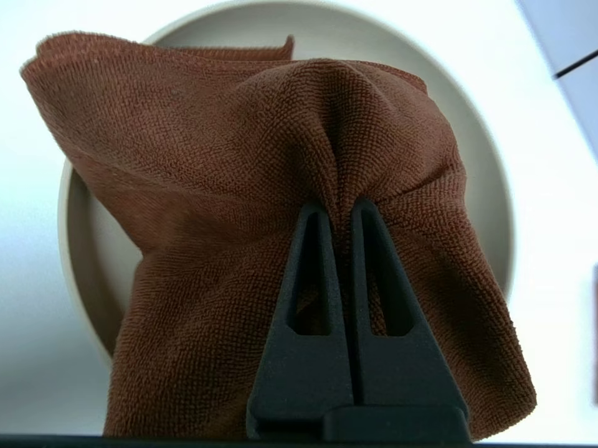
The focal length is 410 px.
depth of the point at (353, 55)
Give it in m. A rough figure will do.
approximately 0.25 m
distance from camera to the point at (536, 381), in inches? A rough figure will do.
approximately 11 in
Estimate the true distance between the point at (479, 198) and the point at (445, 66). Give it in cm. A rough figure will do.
approximately 8 cm
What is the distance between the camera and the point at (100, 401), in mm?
approximately 184 mm
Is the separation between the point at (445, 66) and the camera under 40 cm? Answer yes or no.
yes
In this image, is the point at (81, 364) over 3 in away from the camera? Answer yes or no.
yes
